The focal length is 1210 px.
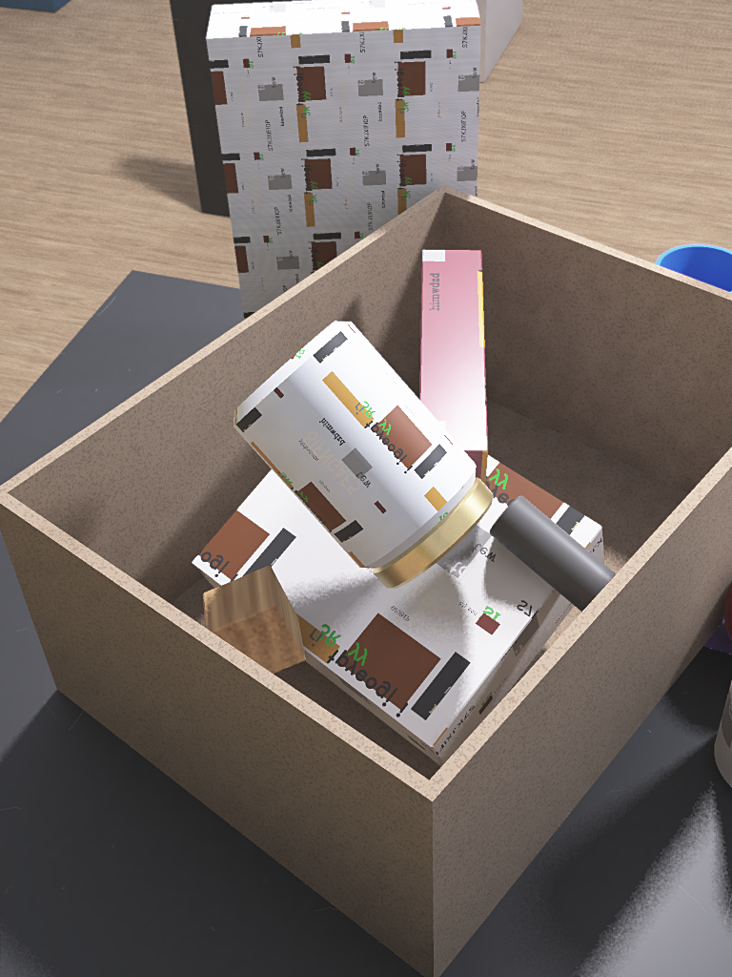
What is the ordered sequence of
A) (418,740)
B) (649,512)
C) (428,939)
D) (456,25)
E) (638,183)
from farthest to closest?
(638,183)
(649,512)
(456,25)
(418,740)
(428,939)

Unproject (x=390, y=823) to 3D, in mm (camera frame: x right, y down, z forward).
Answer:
(11, 150, 541)

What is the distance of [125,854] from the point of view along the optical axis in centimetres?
67.8

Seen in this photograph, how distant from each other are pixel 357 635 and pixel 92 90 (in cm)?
279.2

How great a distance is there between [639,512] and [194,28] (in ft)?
6.09

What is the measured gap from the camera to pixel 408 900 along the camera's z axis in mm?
577

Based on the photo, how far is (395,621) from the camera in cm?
68.8

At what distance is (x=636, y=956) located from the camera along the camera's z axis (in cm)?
62.3

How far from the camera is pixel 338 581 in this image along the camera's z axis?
0.70 metres

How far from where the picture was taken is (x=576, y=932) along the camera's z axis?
63.4 centimetres

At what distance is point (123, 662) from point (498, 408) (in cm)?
40.0

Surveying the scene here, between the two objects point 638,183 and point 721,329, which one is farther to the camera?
point 638,183

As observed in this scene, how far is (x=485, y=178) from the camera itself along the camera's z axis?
107.66 inches

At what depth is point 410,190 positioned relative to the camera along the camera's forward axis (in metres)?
0.86

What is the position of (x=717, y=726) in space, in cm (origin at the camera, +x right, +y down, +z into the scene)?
(21.0, 14.2, 72.3)

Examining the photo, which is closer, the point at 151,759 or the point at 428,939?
the point at 428,939

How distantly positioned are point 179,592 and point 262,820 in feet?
0.68
